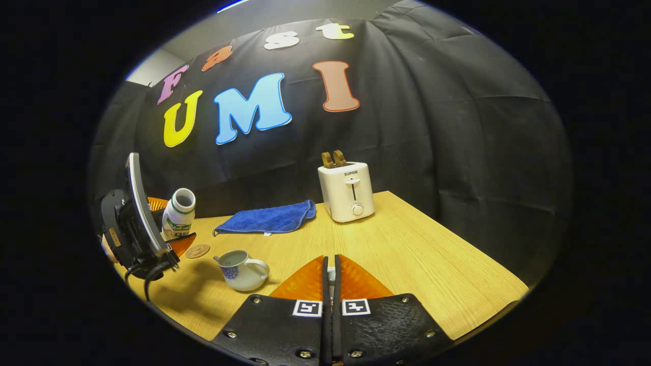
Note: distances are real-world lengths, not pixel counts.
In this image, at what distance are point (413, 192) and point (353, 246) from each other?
1.382 feet

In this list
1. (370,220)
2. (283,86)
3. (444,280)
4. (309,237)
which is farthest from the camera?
(283,86)

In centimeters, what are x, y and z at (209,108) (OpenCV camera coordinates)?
(-57.4, -44.4, 54.7)

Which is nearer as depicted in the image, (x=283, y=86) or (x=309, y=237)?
(x=309, y=237)

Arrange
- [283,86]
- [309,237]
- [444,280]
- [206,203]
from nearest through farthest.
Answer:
[444,280]
[309,237]
[283,86]
[206,203]

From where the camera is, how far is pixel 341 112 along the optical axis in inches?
24.01

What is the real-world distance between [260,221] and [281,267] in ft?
0.795

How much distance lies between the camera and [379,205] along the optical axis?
50.8 cm

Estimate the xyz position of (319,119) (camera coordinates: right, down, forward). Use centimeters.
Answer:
(-3.1, -32.0, 60.7)

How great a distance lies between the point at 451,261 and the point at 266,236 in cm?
44.3

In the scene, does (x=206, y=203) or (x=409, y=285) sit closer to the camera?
(x=409, y=285)

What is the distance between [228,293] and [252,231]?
0.273 meters

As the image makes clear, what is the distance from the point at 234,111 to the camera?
56.4 centimetres

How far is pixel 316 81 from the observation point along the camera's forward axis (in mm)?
567

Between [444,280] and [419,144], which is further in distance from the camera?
[419,144]

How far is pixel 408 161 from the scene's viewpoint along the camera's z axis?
0.580 metres

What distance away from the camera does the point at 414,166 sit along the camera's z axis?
0.562 meters

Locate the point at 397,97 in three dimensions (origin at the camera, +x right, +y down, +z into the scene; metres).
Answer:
(0.305, -0.443, 0.545)

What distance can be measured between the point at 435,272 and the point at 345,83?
31.18 inches

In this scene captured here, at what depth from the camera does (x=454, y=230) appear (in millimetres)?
424

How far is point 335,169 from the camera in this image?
41.0 cm

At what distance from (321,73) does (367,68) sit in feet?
0.777

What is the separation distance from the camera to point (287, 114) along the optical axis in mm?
587
